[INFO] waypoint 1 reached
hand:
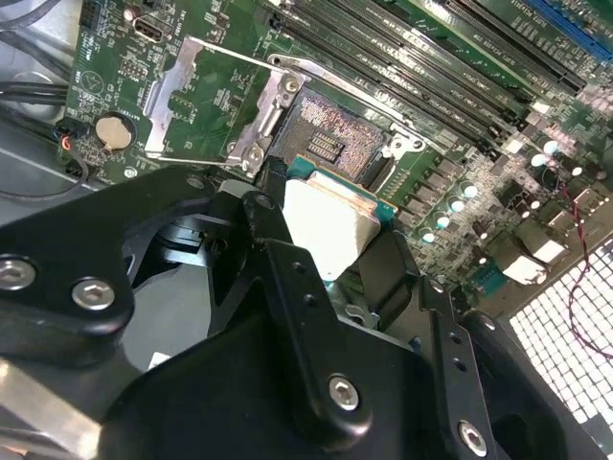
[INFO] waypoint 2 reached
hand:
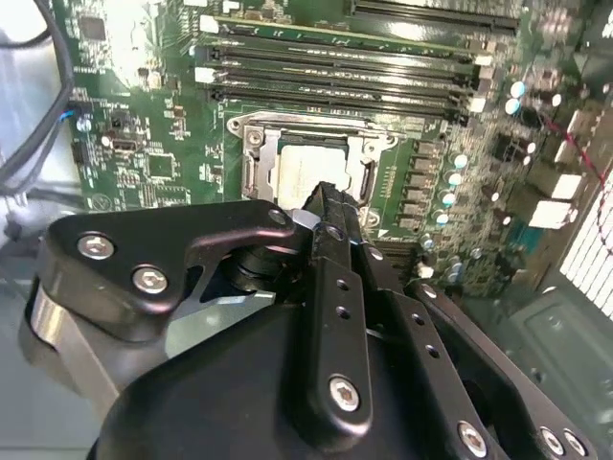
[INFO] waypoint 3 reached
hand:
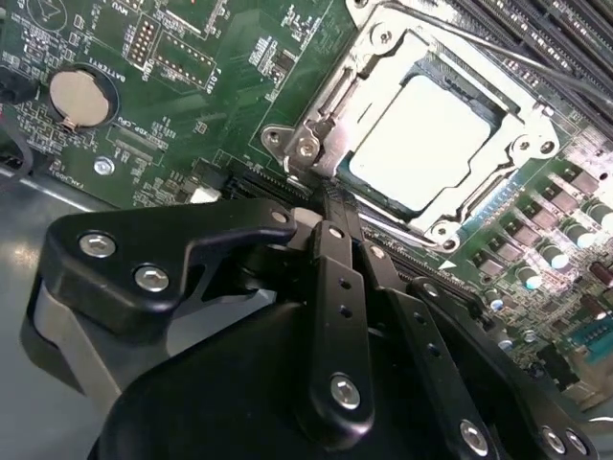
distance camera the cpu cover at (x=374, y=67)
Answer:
12.9 centimeters
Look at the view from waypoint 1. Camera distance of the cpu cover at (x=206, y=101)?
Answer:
21.3 centimeters
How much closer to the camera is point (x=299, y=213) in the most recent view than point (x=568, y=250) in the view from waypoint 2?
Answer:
10.6 centimeters
